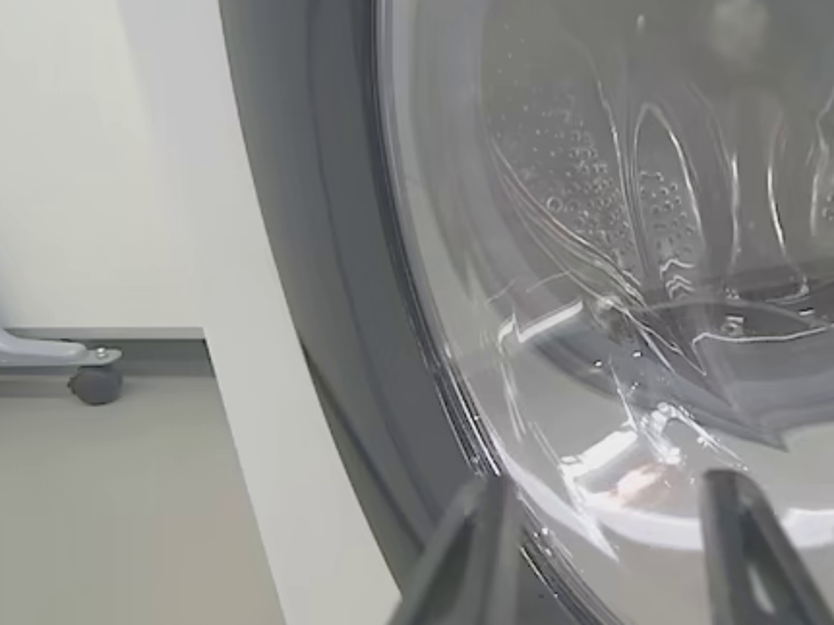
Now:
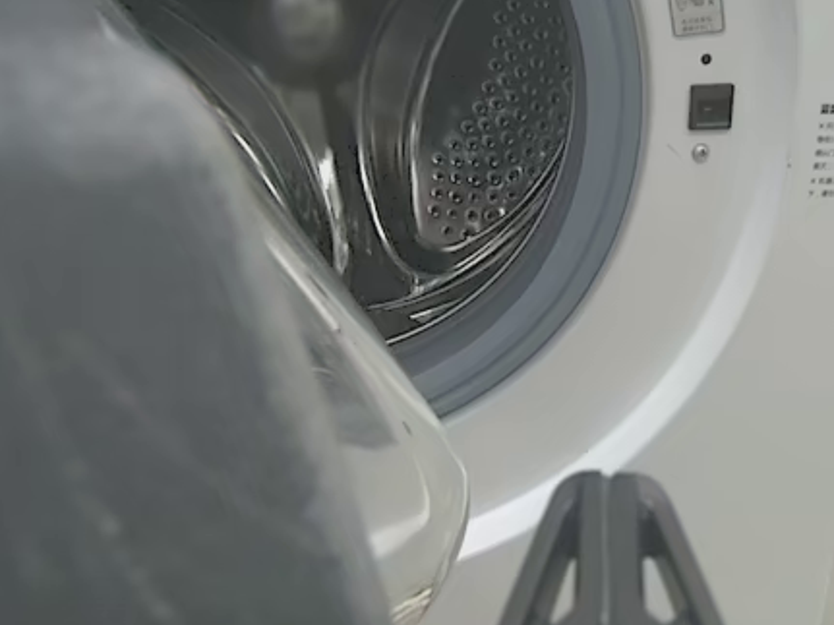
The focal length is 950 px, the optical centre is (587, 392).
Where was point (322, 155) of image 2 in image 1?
[729, 158]
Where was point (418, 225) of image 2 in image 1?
[812, 227]
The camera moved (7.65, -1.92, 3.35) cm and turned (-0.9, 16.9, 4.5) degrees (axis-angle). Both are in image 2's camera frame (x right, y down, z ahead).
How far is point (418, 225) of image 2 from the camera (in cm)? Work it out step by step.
In image 1: (812, 227)
Lens distortion: small
Without the rotation = (812, 227) rotated by (0.9, -16.9, -4.5) degrees = (514, 210)
Disparity in x = 514 - 418 = 96 px
Pixels from centre = 514 - 587 = -73 px
Depth = (focal length * move right - pixels from centre * move ahead) / disparity = (950 * 7.65 - (-73) * 3.35) / 96 = (7267.5 - (-244.55)) / 96 = 7512.05 / 96 = 78.3 cm
